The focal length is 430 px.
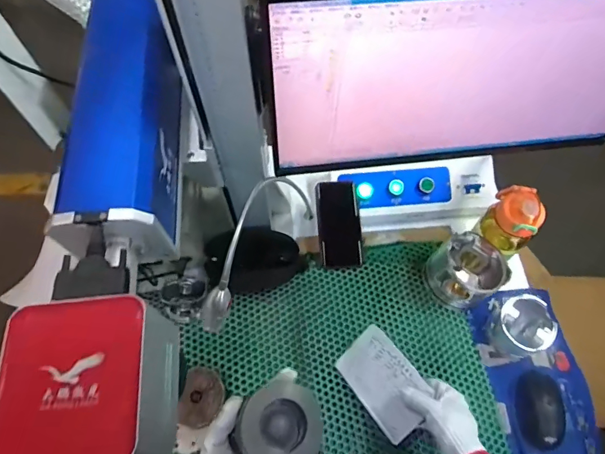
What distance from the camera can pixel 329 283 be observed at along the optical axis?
30.25 inches

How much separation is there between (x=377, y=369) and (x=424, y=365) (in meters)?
0.097

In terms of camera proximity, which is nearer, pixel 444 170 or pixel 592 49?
pixel 592 49

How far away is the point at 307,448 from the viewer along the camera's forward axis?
0.463m

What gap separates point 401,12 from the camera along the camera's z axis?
0.373 metres

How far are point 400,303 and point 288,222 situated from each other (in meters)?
0.263

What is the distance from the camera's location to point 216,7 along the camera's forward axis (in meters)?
0.376

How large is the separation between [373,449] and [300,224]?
16.33 inches

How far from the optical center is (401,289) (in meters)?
0.767

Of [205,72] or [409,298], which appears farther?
[409,298]

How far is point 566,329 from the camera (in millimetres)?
2149

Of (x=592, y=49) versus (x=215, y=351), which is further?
(x=215, y=351)

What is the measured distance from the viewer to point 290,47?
0.395m

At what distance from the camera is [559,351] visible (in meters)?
0.732

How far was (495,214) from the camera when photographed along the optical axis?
0.718m

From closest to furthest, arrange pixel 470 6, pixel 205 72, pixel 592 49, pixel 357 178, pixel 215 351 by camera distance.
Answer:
1. pixel 470 6
2. pixel 205 72
3. pixel 592 49
4. pixel 215 351
5. pixel 357 178

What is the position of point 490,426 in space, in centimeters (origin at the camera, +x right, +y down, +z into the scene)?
(30.2, 32.0, 67.4)

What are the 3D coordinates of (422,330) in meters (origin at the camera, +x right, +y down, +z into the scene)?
(0.207, 0.179, 0.731)

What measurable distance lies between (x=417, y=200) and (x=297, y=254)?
261 mm

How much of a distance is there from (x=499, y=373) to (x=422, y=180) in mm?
380

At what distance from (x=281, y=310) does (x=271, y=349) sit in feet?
0.224

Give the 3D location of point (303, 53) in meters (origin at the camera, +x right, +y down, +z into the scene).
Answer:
(0.002, -0.164, 0.408)

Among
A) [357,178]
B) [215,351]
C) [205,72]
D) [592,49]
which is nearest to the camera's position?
[205,72]
